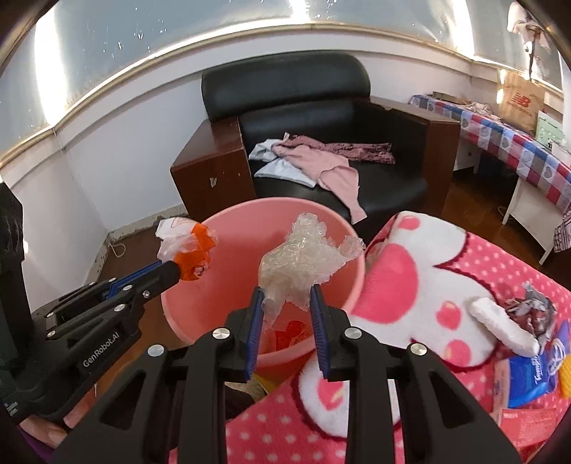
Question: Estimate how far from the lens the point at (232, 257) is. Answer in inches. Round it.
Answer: 13 inches

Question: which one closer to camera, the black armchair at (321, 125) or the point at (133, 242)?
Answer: the black armchair at (321, 125)

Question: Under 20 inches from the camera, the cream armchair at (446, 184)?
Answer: I don't see any cream armchair in this image.

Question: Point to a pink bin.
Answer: (228, 250)

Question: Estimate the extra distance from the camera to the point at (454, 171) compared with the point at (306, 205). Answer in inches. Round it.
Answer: 36 inches

